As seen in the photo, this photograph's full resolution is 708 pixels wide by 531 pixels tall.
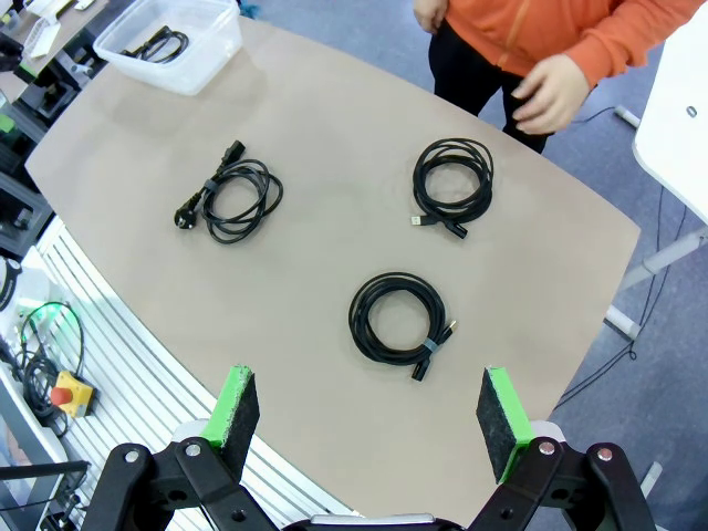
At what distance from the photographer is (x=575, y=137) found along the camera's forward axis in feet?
5.124

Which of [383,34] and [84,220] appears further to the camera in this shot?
[383,34]

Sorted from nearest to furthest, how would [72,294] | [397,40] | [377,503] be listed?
[377,503] < [72,294] < [397,40]

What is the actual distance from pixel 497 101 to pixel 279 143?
141.0 cm

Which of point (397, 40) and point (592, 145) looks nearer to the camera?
point (592, 145)

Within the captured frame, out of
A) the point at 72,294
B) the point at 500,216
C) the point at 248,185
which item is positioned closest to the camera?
the point at 500,216

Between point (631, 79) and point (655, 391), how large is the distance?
158.3 cm

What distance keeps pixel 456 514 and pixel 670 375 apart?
1380 millimetres

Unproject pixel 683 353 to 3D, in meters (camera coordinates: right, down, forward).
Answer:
(1.356, 0.329, 1.246)

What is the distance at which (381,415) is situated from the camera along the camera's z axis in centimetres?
51.2

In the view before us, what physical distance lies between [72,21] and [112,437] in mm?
1681

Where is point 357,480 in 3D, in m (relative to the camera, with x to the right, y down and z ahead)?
(0.003, 0.276, 0.490)

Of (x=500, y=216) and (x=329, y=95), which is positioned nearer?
(x=500, y=216)

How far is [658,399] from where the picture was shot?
121.8cm

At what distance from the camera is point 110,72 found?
0.776m

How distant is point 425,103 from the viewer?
0.638 metres

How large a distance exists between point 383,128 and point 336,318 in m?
0.317

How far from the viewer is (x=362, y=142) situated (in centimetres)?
62.7

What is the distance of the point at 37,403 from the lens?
2.270ft

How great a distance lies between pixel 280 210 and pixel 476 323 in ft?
1.100

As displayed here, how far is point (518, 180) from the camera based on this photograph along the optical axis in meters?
0.582

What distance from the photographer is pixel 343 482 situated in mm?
491

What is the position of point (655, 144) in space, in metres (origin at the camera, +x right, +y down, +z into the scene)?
(0.573, -0.248, 0.588)
